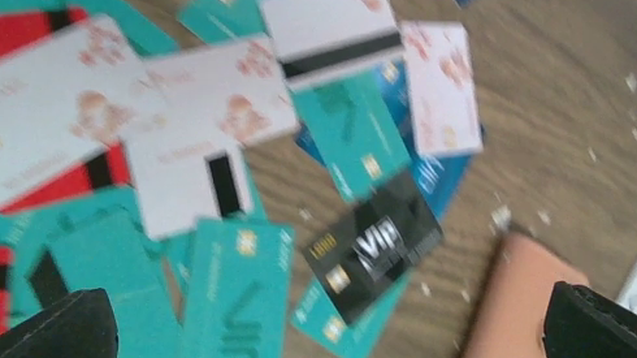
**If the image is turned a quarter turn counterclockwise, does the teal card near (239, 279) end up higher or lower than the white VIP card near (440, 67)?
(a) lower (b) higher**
a

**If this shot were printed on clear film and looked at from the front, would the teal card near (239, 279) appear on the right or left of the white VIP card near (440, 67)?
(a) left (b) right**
a

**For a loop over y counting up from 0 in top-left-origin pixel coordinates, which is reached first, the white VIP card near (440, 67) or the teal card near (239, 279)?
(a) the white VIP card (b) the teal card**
a

